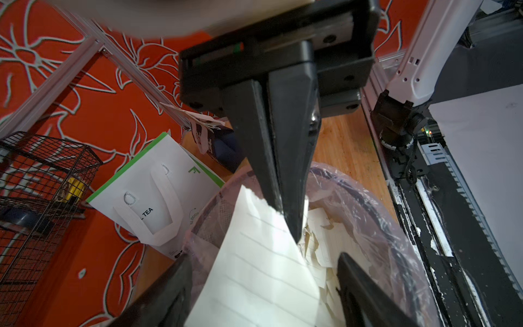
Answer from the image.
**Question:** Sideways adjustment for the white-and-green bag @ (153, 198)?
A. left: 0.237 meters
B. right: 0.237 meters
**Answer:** A

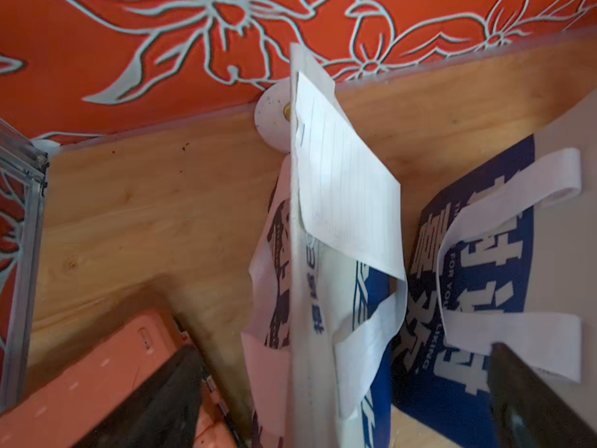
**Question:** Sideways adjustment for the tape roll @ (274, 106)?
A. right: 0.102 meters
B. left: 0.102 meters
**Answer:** B

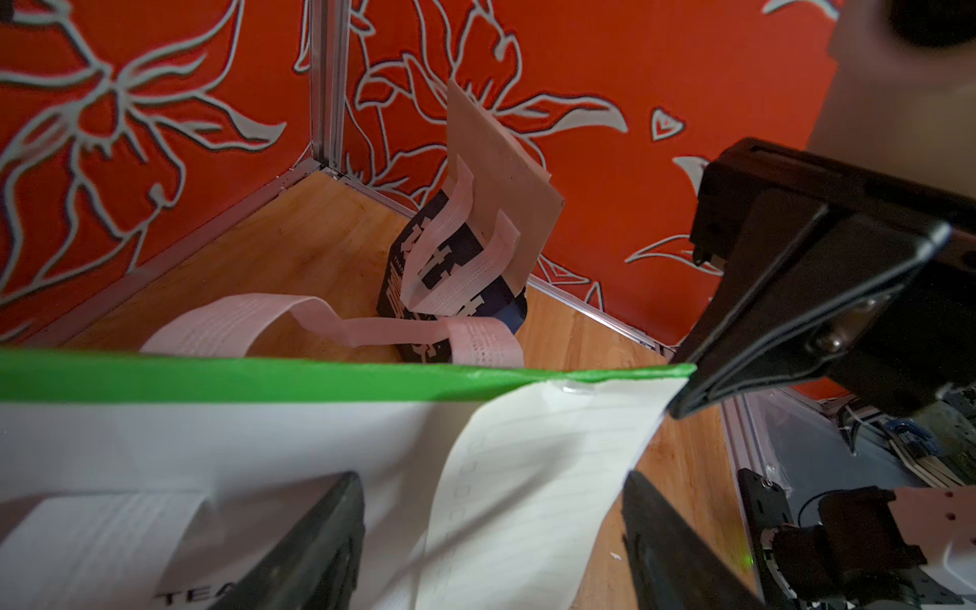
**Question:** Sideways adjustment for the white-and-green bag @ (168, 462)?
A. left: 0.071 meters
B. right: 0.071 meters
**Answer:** A

